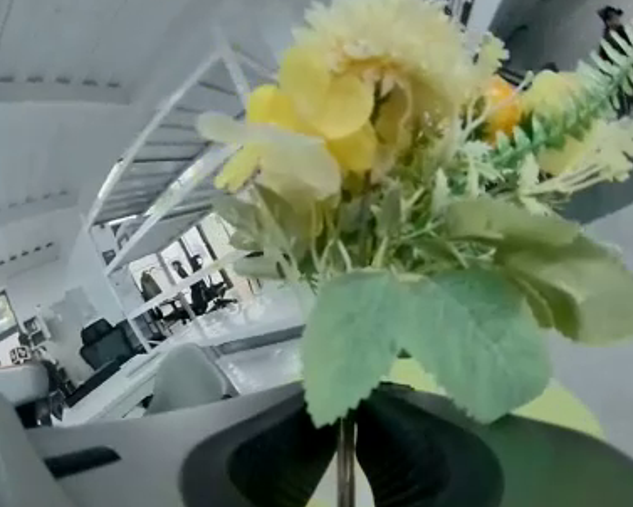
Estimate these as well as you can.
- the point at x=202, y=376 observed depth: 0.923m
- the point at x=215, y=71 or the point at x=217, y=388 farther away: the point at x=215, y=71
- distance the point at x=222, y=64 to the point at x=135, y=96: 1.502m
